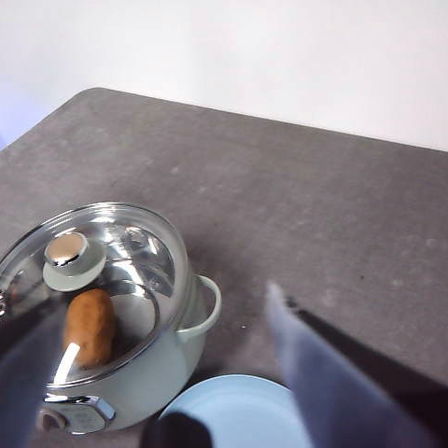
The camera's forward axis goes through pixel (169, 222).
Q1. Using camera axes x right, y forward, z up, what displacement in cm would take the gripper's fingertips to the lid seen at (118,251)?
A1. [-6.9, 42.9, -1.3]

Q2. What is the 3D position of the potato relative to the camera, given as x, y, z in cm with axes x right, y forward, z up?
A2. [-8.7, 46.4, -11.7]

